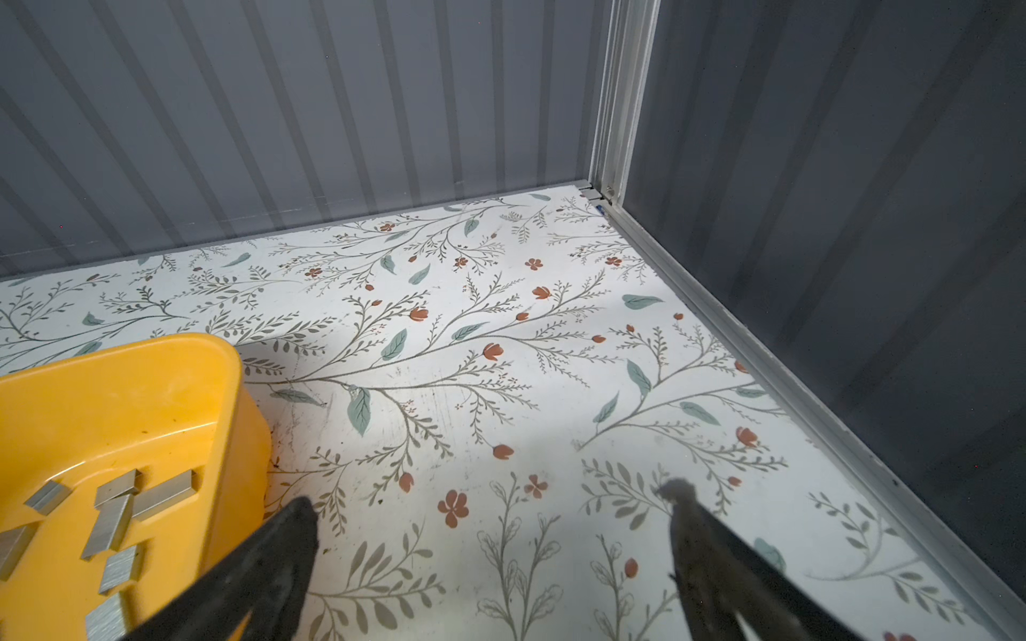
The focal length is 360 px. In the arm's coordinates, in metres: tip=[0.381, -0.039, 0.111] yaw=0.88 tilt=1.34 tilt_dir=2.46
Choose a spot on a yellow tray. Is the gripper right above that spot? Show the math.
Yellow tray: at (138, 388)
Where the gripper would land: (498, 620)
Gap right in the image ≈ -0.205 m
Gap up in the image ≈ 0.094 m
Image right, in the arm's axes = (cos(yaw), sin(yaw)) = (cos(0.88), sin(0.88)) = (0.637, 0.771)
Image up, in the arm's axes = (-sin(yaw), cos(yaw)) = (-0.771, 0.637)
Move = gap right · image right + gap up · image up = -0.205 · (0.637, 0.771) + 0.094 · (-0.771, 0.637) = (-0.203, -0.098) m
New position = tip + move = (0.381, -0.039) + (-0.203, -0.098) = (0.178, -0.137) m
Distance to move = √((-0.203)² + (-0.098)²) = 0.225 m
Lined up (within 0.02 m)? 0.225 ≥ 0.02, so no
